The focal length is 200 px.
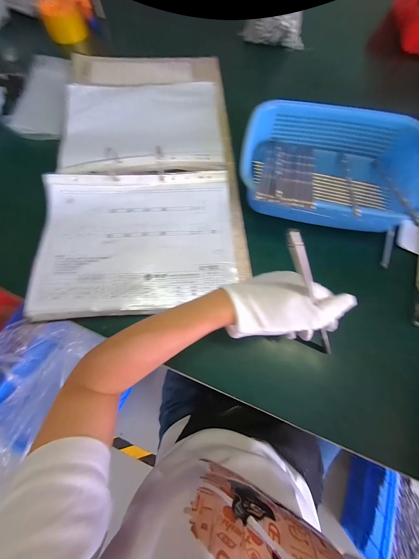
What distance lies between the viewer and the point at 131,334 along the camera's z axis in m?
0.232

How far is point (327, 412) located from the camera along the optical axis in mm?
421

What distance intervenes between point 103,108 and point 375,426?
76.9 centimetres

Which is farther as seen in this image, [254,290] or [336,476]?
[336,476]

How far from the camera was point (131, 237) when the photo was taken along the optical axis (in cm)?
33.0

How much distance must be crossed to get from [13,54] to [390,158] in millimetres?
859

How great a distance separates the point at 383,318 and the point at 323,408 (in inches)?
8.87

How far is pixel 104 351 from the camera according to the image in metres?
0.228

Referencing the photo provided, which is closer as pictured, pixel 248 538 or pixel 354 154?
pixel 248 538

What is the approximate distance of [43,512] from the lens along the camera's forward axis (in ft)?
0.431

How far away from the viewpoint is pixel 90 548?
129 millimetres

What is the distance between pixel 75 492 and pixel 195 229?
310mm

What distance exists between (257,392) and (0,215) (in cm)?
72.7

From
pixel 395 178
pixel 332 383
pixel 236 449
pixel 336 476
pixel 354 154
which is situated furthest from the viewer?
pixel 336 476

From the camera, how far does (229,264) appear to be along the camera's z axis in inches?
12.17

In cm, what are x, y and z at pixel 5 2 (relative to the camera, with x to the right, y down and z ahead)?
(-50.9, -69.2, 50.7)

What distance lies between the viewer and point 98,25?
1.784 ft

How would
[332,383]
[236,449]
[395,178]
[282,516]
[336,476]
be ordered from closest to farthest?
[282,516]
[236,449]
[395,178]
[332,383]
[336,476]

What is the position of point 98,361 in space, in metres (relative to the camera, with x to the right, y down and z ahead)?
(-0.122, 0.090, 0.224)

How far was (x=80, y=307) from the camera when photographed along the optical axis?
286 millimetres

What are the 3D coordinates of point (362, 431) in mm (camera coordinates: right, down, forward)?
(274, 271, 363)

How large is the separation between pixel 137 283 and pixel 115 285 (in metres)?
0.034

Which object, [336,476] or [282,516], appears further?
[336,476]
